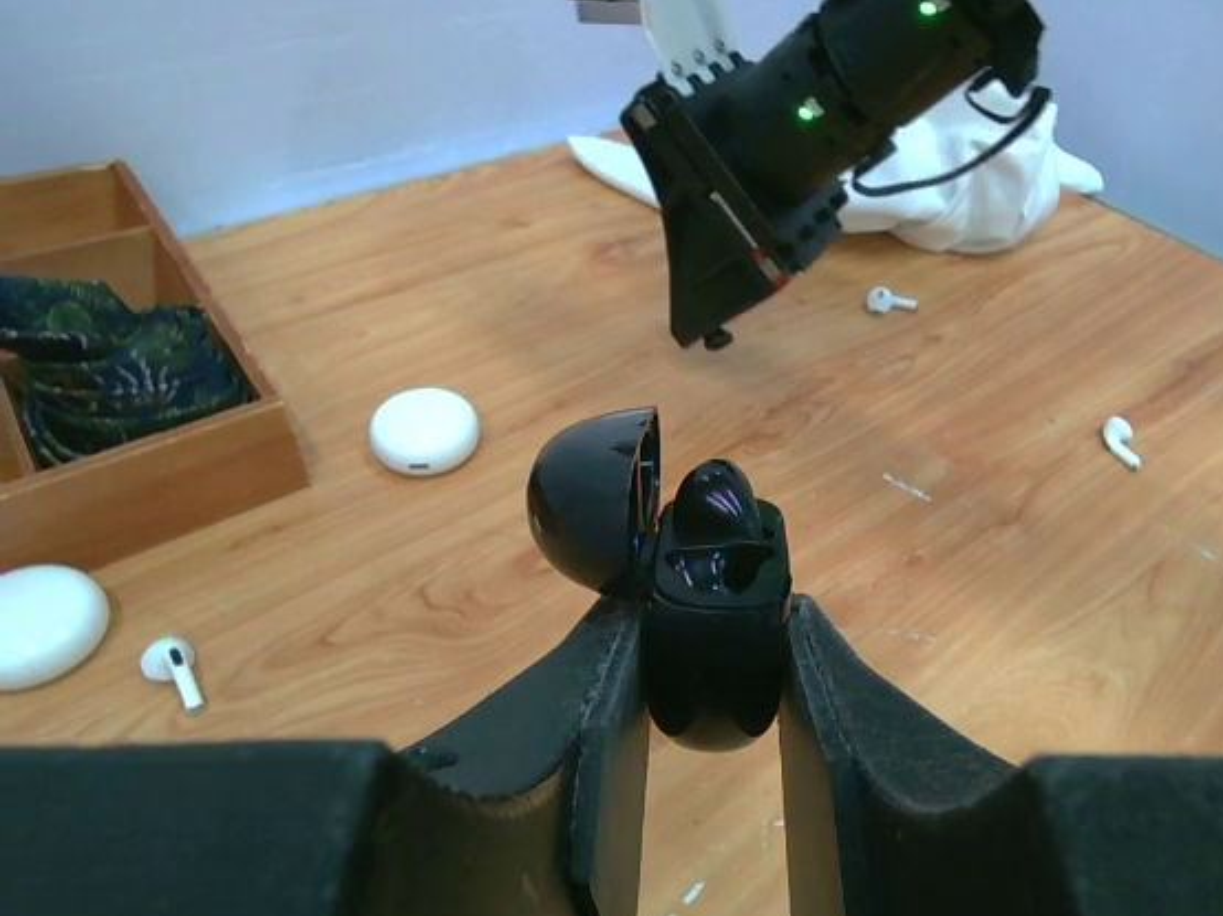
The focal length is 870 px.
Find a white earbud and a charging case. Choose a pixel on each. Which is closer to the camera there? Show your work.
White earbud: pixel (168, 661), depth ≈ 30.6 cm
Charging case: pixel (424, 433), depth ≈ 39.2 cm
Compare the depths: 30.6 < 39.2
Closer: white earbud
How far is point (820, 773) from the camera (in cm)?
8.2
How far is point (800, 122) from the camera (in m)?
0.33
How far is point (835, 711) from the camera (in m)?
0.09
